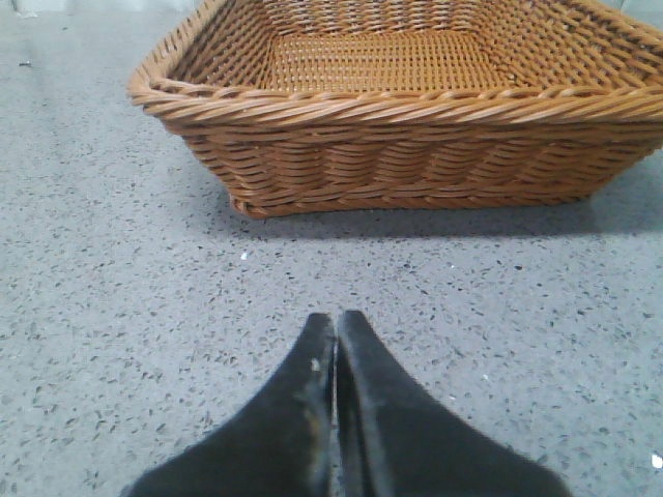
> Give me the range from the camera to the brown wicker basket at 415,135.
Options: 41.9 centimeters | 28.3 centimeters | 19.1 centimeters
19.1 centimeters
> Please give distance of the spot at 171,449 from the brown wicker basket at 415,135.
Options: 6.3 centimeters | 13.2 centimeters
13.2 centimeters
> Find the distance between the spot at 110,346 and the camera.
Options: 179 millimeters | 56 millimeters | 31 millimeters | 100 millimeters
179 millimeters
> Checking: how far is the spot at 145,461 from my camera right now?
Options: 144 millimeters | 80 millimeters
144 millimeters
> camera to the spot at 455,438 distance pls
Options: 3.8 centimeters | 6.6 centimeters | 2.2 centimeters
6.6 centimeters
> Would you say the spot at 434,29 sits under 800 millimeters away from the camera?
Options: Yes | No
Yes
